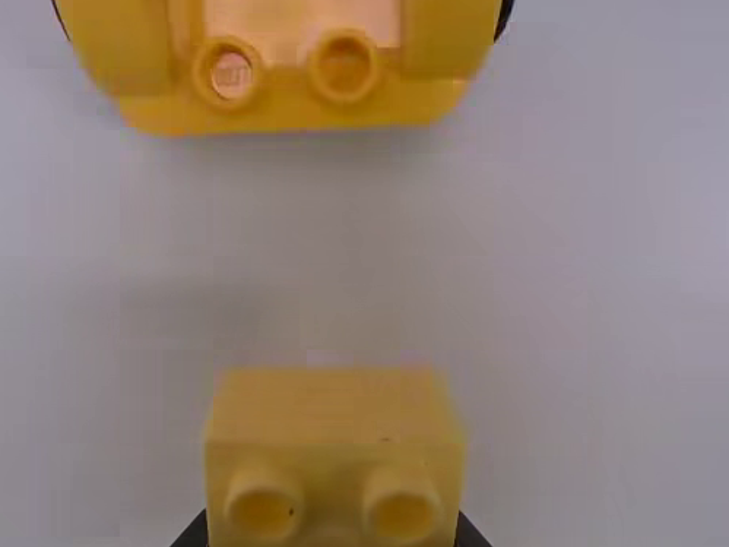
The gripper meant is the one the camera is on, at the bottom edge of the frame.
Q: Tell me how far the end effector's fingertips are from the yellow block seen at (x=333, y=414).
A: 2.6 cm
